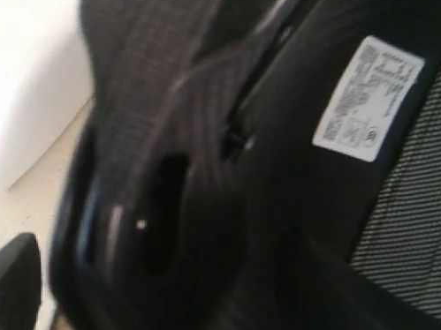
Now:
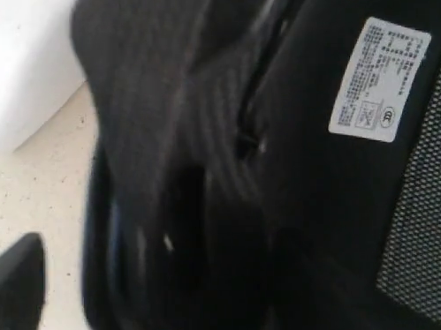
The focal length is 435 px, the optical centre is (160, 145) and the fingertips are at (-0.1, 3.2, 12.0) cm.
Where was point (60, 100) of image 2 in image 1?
[52, 136]
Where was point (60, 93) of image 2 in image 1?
[51, 129]
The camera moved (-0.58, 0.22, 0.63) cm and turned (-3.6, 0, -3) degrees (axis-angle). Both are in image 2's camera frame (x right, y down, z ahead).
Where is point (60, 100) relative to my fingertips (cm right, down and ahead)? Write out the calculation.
Match in image 1: (52, 136)
Lens distortion: small
With the camera's turn undone = (52, 136) rotated by (3.6, 0, 3) degrees = (53, 103)
Parallax in x = 53 - 60 = -7 px, too small to triangulate
Depth ≈ 19.8 cm
Right of the camera = (x - centre x) × depth / focal length = (60 - 160) × 19.8 / 435 = -4.6 cm
Down from the camera = (y - centre y) × depth / focal length = (100 - 145) × 19.8 / 435 = -2.0 cm
Offset = (right, down, depth) - fingertips = (-4.6, -2.0, 19.8) - (-0.1, 3.2, 12.0) = (-4.5, -5.2, 7.8) cm
Between the fingers? no
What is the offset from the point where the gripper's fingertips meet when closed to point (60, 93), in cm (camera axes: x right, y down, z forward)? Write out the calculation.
Match in image 1: (51, 129)
Lens distortion: small
With the camera's turn undone = (51, 129) rotated by (3.6, 0, 3) degrees = (52, 96)
Parallax in x = 52 - 60 = -8 px, too small to triangulate
Depth ≈ 19.3 cm
Right of the camera = (x - centre x) × depth / focal length = (60 - 160) × 19.3 / 435 = -4.4 cm
Down from the camera = (y - centre y) × depth / focal length = (93 - 145) × 19.3 / 435 = -2.3 cm
Offset = (right, down, depth) - fingertips = (-4.4, -2.3, 19.3) - (-0.1, 3.2, 12.0) = (-4.3, -5.5, 7.3) cm
Between the fingers? no
